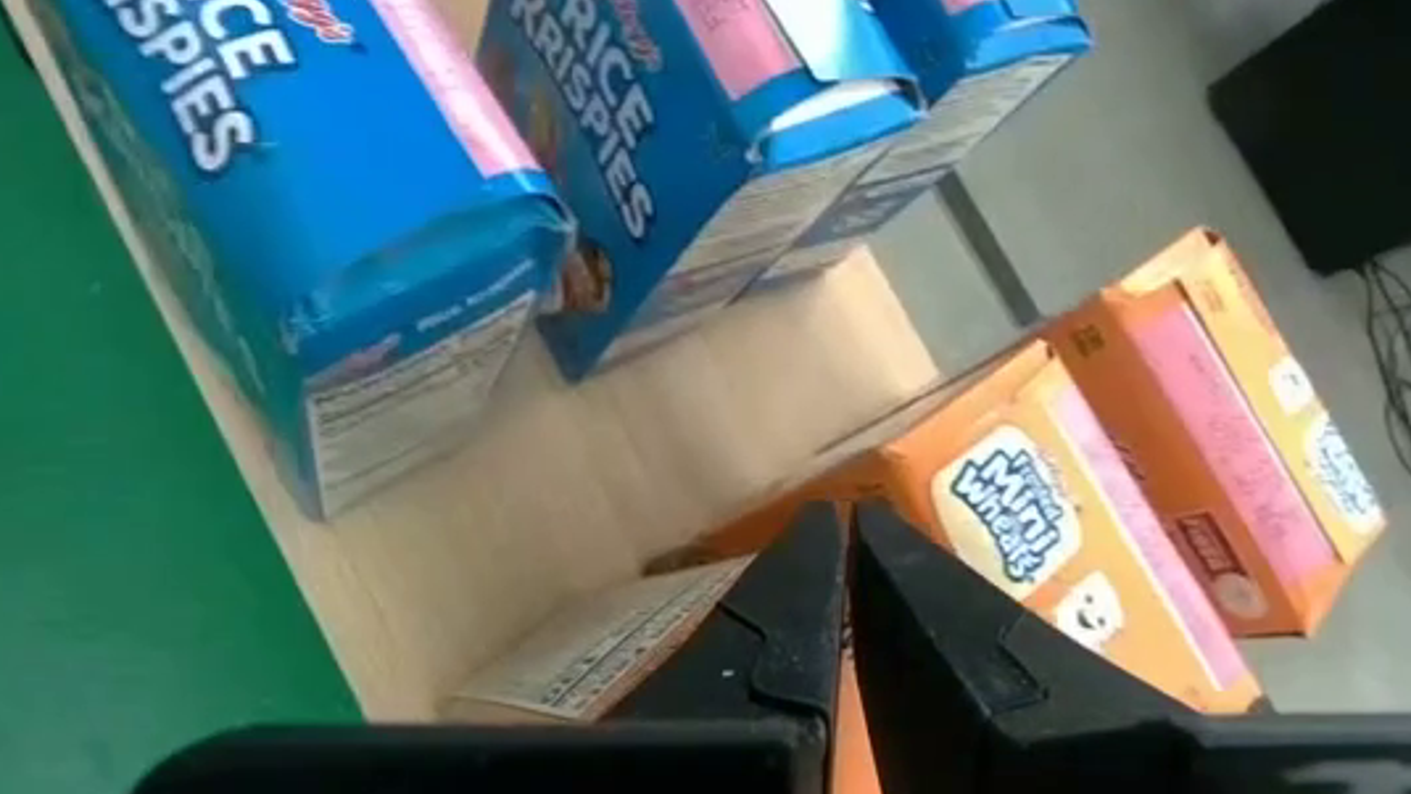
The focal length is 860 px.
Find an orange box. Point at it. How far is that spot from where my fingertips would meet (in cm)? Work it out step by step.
Where the fingertips would meet: at (866, 551), depth: about 10.9 cm
Orange box: at (1172, 349), depth: about 15.9 cm
Ahead = object depth - fingertip depth = 15.9 - 10.9 = 5.0 cm
Right of the fingertips: about 6.2 cm
Down from the fingertips: about -2.9 cm
Total distance = sqrt(ahead^2 + right^2 + down^2) = sqrt(5.0^2 + 6.2^2 + (-2.9)^2) = 8.5 cm
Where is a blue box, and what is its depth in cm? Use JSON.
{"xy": [974, 1], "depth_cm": 16.3}
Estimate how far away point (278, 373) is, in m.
0.110
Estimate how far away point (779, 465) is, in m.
0.256
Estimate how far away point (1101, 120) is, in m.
2.023
